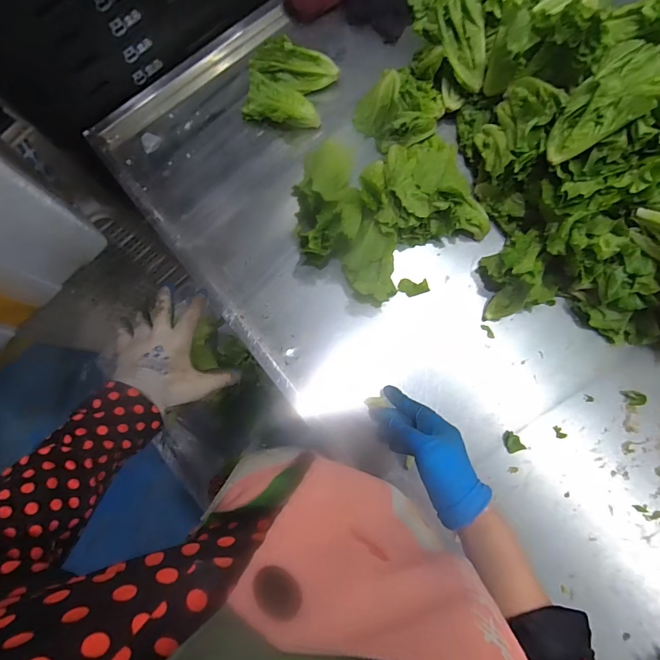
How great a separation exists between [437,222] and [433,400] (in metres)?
0.253

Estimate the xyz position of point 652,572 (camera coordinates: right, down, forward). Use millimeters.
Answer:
(420, 315, 518)

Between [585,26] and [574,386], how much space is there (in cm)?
43.2

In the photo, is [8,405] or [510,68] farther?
[8,405]

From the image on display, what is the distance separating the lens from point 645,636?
0.511 m

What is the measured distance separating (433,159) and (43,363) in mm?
1587

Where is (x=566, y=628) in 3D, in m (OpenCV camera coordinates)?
(0.198, 0.250, 0.334)

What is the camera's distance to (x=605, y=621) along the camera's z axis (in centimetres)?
51.5

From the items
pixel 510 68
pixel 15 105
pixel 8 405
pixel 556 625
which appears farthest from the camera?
pixel 8 405

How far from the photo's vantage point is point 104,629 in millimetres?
157

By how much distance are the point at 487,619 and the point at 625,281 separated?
0.458 m

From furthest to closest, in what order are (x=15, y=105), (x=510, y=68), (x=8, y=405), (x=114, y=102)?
(x=8, y=405), (x=114, y=102), (x=15, y=105), (x=510, y=68)

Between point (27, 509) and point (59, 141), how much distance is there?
1.895 feet

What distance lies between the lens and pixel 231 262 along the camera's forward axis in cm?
61.1

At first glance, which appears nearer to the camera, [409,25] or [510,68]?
[510,68]

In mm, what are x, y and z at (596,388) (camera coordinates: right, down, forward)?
(368, 81, 550)

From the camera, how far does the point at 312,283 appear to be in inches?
23.81

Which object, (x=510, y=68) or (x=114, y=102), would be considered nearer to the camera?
(x=510, y=68)

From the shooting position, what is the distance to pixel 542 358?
56.0 cm

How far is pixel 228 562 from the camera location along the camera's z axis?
202mm

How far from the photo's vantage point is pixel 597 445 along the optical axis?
541mm

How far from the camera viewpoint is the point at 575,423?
54.4cm

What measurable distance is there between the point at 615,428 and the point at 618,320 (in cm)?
14.7
